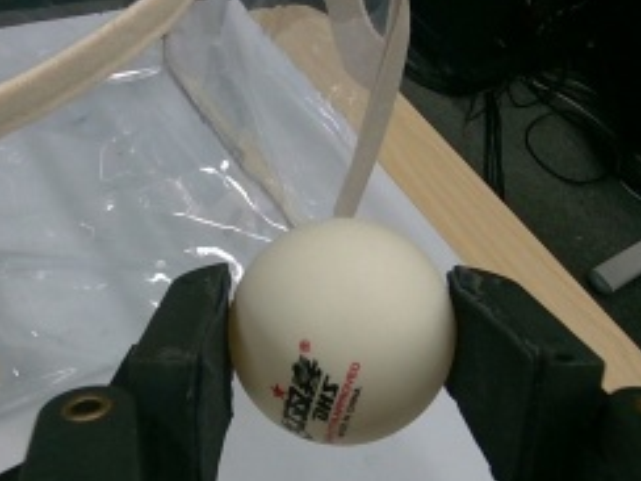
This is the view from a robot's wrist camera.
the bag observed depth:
34 centimetres
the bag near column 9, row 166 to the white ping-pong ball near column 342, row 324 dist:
33 centimetres
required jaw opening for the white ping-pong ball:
3 centimetres
